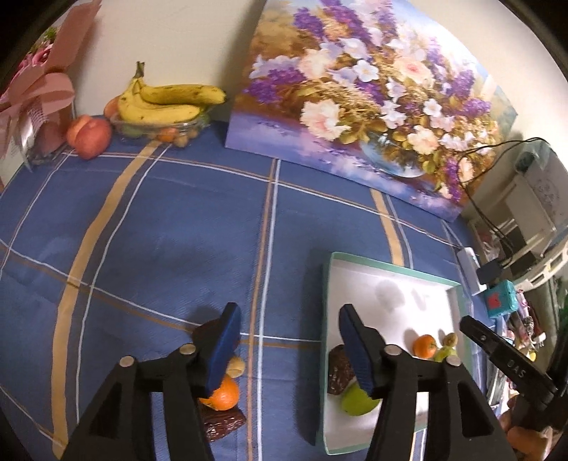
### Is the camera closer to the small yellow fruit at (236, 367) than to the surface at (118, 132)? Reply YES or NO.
YES.

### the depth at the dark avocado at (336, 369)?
18.8 cm.

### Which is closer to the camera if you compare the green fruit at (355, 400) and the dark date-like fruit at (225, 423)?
The dark date-like fruit.

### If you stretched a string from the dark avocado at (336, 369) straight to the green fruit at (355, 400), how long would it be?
4.0 cm.

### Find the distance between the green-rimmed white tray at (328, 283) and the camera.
23.2 cm.

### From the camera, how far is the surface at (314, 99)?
28.7 cm.

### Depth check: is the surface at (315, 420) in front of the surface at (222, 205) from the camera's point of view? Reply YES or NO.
YES.

